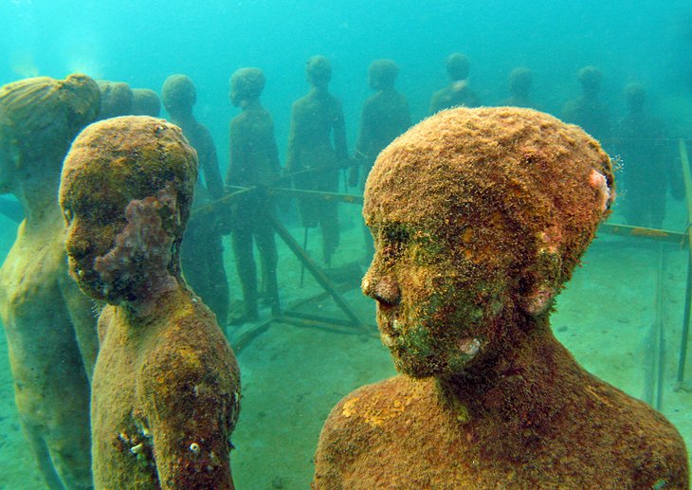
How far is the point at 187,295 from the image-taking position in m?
1.93

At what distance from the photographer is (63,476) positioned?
10.0 feet

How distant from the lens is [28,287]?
2.74m

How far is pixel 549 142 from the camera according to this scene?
3.57ft

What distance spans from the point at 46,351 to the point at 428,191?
302cm

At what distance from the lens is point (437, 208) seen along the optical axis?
3.38 ft

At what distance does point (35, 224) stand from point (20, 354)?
929 millimetres

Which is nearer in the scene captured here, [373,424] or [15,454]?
[373,424]

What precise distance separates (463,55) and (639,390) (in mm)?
8699

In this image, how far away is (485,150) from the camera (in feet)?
3.43

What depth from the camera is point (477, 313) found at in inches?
40.9

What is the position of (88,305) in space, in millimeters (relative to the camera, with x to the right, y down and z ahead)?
(-1716, 404, 2695)

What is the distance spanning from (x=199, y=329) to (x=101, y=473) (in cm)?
84

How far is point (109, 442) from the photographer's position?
5.85 feet

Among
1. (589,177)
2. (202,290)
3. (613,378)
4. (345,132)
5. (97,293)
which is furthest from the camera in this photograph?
(345,132)

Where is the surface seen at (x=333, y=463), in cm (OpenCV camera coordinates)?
(-5, 79, 146)

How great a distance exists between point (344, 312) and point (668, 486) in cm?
588

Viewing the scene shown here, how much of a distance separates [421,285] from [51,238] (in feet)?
9.40

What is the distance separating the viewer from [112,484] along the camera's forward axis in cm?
180

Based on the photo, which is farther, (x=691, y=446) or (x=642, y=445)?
(x=691, y=446)

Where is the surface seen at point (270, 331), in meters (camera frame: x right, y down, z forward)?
(-1.30, 1.49, 6.98)

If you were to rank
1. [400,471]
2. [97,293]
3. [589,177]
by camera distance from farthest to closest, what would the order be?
[97,293], [400,471], [589,177]

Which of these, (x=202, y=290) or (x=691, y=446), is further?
(x=202, y=290)
